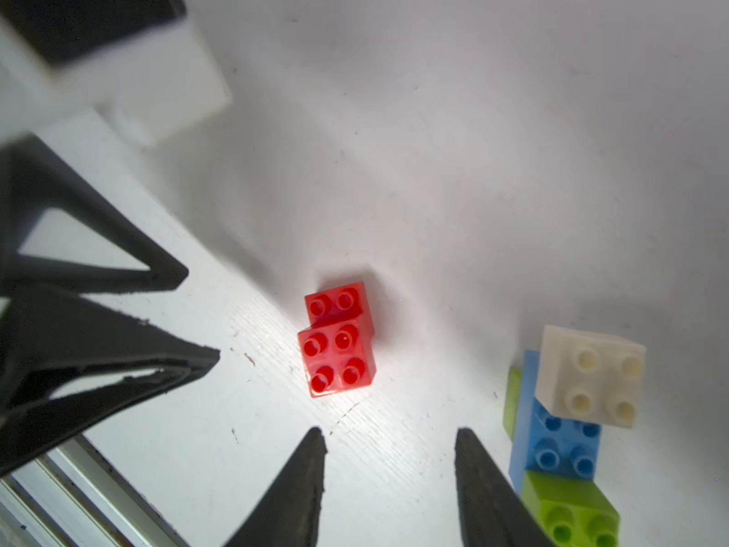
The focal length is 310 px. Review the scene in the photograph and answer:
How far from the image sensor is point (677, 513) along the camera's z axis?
0.540 ft

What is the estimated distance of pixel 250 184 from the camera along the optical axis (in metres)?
0.193

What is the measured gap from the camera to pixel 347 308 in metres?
0.168

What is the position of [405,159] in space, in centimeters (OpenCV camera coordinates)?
(2.5, -6.2, 17.8)

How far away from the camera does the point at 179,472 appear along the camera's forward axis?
209 mm

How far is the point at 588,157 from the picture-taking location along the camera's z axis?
0.540 ft

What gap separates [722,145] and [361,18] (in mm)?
212

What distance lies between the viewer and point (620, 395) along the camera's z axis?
0.113 m

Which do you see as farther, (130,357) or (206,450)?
(206,450)

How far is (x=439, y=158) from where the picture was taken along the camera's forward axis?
176 mm

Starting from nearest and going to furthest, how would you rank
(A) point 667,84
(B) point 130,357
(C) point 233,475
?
(B) point 130,357
(A) point 667,84
(C) point 233,475

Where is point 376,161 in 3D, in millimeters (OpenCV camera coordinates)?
(8, -62, 181)

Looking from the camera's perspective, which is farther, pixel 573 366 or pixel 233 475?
pixel 233 475

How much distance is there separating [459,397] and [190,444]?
17.5 centimetres

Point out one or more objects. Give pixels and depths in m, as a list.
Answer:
- cream-white brick [589,374]: 0.114 m

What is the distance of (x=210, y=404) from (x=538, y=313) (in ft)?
0.688

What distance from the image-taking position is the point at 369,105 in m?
0.180

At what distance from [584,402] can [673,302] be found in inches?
4.05
